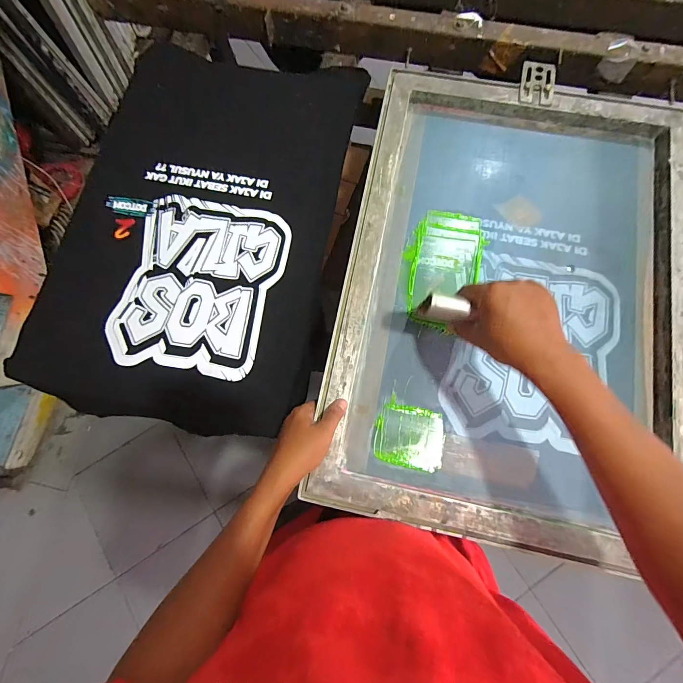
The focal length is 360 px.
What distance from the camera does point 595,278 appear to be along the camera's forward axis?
53.1cm

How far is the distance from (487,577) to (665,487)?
32.0 centimetres

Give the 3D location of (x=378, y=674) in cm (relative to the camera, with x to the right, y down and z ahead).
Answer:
(2.2, 20.4, 22.2)

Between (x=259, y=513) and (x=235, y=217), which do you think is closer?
(x=259, y=513)

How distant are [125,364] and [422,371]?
41.7cm

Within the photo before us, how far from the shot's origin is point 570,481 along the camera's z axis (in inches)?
18.15

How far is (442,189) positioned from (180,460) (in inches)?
51.20

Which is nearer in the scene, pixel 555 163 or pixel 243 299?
pixel 243 299

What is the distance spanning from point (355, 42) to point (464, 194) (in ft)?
1.108

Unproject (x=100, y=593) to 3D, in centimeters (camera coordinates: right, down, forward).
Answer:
(-84.6, 87.9, 122.8)

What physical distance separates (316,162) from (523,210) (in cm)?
33.1

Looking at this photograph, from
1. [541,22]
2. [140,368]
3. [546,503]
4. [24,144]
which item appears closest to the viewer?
[546,503]

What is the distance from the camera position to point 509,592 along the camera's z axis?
1255 mm

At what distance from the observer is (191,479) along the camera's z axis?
1.356 metres

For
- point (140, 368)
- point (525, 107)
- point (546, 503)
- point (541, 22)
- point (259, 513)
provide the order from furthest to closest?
point (541, 22)
point (525, 107)
point (140, 368)
point (546, 503)
point (259, 513)

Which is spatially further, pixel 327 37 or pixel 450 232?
pixel 327 37

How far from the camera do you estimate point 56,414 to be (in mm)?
1318

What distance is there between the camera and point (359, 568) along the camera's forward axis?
32.5 centimetres

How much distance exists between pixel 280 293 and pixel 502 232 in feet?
1.137

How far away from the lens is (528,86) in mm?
576

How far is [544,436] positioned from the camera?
1.565 ft

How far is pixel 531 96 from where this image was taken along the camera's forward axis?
57.1 centimetres

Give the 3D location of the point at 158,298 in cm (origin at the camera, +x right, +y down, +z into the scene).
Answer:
(-27.0, -6.4, 51.8)
